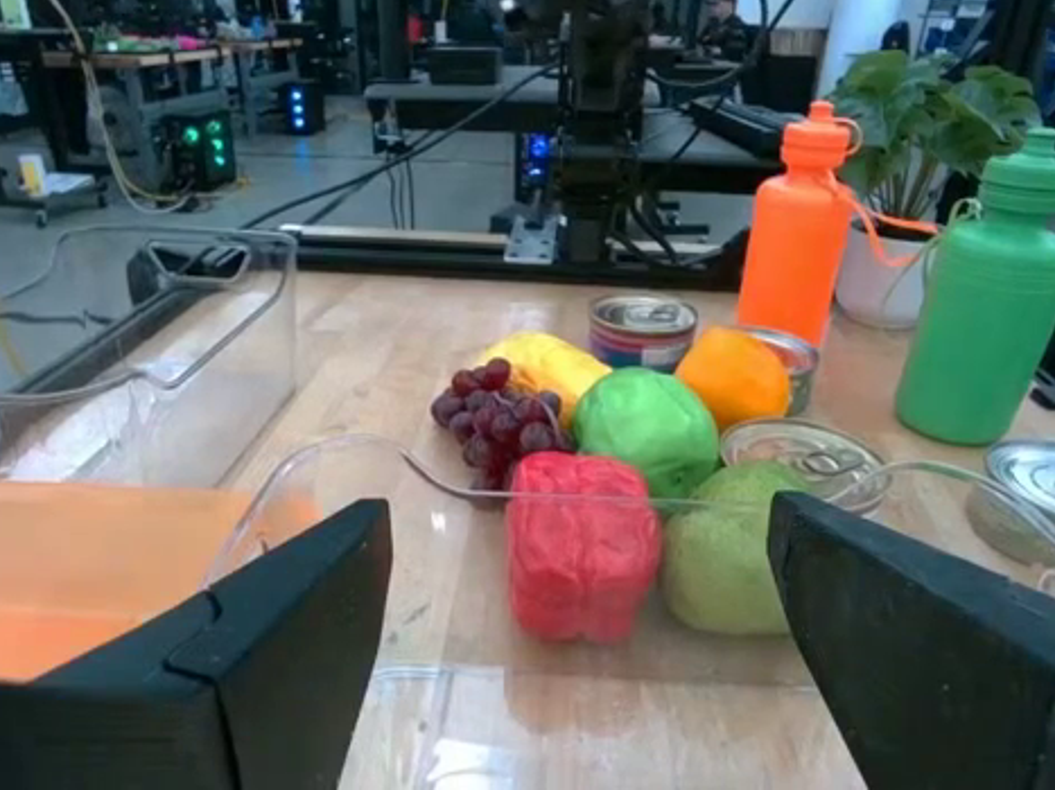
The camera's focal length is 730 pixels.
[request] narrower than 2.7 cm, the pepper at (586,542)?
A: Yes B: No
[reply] B
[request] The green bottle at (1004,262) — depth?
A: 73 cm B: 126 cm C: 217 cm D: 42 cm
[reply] D
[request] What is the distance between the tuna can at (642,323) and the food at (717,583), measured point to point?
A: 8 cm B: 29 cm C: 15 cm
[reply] B
